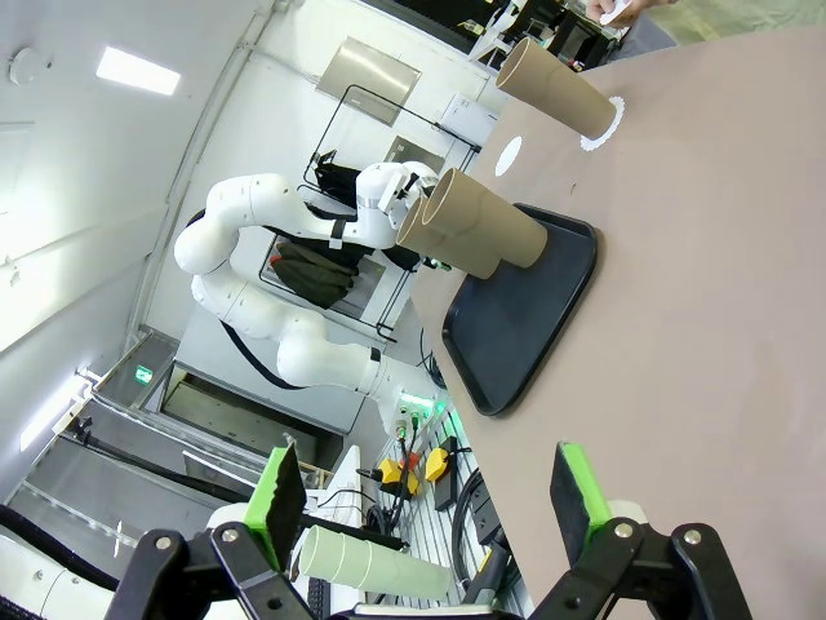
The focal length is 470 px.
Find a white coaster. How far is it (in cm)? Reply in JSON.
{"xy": [586, 142], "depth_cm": 61.4}
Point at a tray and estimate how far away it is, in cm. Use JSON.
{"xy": [506, 319], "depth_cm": 63.2}
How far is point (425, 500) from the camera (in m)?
0.959
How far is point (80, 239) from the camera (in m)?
2.555
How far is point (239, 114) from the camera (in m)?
3.773
